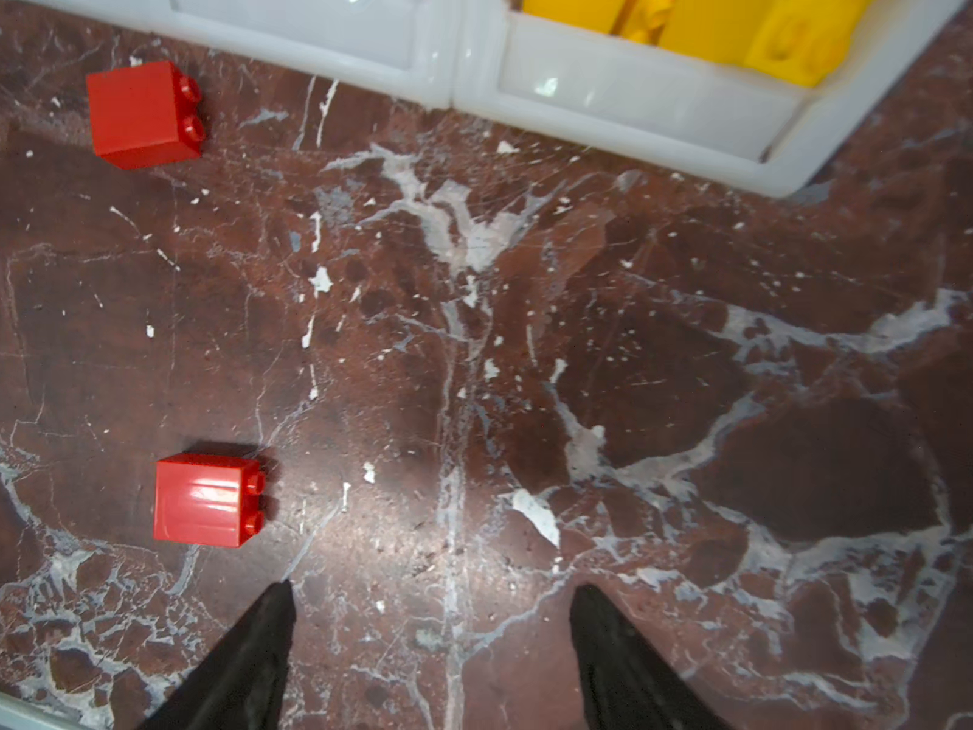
In a right-to-left scan of the image, is the yellow lego @ (788, 39) met after or before the midpoint? Format: JSON -> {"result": "before"}
If you nudge a selection box from the yellow lego @ (788, 39) to the red lego @ (143, 100) on this image using arrow keys, do you press right or left? Format: JSON -> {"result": "left"}
Which of the image's two halves, left or right, should you print if you want the red lego @ (143, 100) out of the print? Format: JSON -> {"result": "right"}
